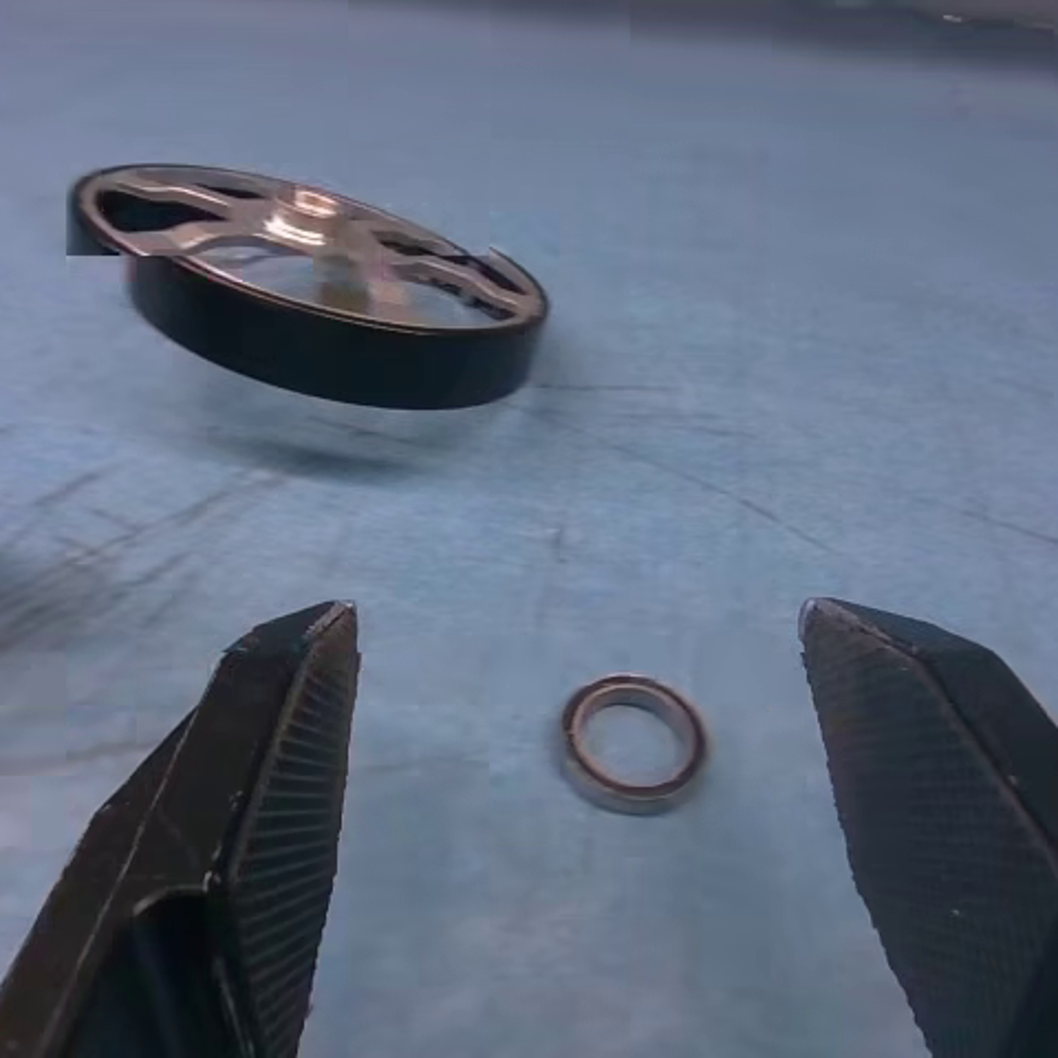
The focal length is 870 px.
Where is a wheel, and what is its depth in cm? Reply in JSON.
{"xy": [217, 252], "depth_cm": 15.9}
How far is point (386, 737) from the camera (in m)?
0.133
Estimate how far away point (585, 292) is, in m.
0.234
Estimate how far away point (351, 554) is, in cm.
16.0
